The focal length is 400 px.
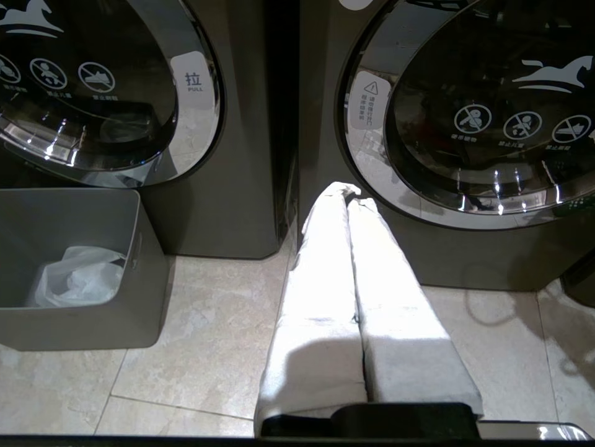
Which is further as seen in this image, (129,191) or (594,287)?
(594,287)

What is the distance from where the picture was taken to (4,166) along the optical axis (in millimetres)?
848

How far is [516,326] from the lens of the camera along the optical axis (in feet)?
3.35

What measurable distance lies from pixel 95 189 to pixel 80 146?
10.1 centimetres

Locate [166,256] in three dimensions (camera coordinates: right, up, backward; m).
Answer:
(-0.359, -0.091, -1.121)

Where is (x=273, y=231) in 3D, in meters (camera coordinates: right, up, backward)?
(-0.060, -0.021, -1.010)

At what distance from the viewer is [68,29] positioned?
0.58m

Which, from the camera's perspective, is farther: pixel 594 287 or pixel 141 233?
pixel 594 287

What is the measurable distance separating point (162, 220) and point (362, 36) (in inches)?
25.22

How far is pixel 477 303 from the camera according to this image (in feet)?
3.46

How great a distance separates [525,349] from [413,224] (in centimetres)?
47.1

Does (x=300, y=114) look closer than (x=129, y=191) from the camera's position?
Yes

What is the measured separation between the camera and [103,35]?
0.58 m

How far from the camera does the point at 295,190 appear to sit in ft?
3.47

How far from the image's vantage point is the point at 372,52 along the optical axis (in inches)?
21.28

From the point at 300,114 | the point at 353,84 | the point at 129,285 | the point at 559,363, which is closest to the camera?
the point at 353,84

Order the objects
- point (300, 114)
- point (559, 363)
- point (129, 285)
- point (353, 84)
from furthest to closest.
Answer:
point (559, 363) → point (129, 285) → point (300, 114) → point (353, 84)

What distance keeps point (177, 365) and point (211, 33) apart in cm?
73.6

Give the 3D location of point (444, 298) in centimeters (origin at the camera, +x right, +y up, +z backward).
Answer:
(38.8, -19.8, -106.2)

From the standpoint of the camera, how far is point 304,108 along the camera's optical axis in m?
0.67

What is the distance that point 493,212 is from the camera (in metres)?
0.77

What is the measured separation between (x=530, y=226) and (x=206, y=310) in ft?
2.52

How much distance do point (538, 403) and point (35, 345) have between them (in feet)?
3.80
